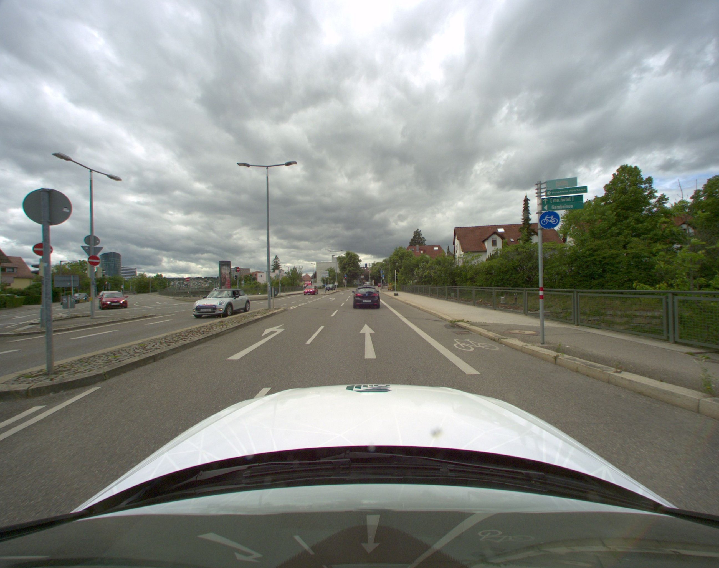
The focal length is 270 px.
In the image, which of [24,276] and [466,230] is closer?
[466,230]

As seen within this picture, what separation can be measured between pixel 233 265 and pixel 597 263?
39202 mm

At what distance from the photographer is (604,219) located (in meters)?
28.4

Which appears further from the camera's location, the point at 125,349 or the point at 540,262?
the point at 540,262

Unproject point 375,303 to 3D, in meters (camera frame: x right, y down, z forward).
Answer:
(0.65, 1.25, 16.36)

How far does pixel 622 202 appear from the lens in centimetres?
2873

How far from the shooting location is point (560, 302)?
28.9 metres

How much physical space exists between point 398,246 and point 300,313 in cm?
3795

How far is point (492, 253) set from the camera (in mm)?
40899

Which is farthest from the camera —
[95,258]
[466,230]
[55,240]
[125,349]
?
[466,230]

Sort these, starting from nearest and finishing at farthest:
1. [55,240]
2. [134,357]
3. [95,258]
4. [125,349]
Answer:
[55,240]
[134,357]
[125,349]
[95,258]

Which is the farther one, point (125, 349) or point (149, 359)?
point (125, 349)

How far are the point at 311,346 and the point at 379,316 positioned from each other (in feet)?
20.9

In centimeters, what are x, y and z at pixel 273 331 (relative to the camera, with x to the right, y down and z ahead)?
(-295, 158, 875)

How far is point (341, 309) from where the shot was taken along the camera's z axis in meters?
15.9

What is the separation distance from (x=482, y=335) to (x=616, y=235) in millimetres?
31913

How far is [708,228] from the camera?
25.5 m

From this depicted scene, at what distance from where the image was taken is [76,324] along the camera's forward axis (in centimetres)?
1249

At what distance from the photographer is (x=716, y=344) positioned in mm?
5484

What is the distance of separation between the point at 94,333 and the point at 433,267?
37470 mm

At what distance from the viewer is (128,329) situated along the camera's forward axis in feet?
33.3

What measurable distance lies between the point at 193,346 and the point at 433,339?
6171mm

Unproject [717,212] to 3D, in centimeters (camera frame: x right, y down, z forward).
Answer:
(3313, -644, 2528)
